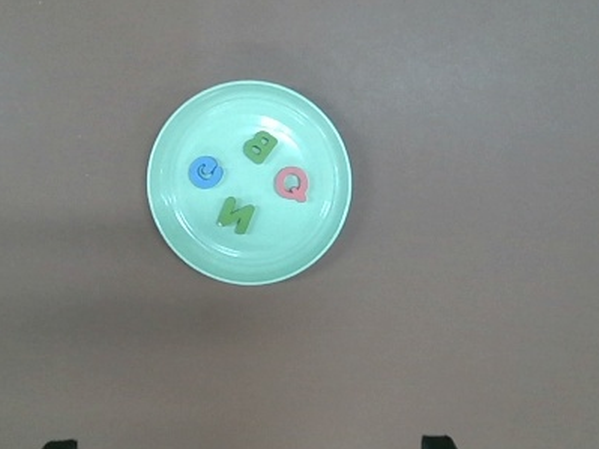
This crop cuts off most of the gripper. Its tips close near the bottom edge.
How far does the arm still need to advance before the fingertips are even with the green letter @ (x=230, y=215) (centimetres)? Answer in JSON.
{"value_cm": 42.9}
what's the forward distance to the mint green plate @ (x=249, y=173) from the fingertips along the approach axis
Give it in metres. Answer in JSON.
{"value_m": 0.431}
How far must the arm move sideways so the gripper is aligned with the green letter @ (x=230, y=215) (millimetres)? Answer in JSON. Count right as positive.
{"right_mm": -44}
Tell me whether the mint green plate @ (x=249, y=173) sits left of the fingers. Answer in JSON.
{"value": true}
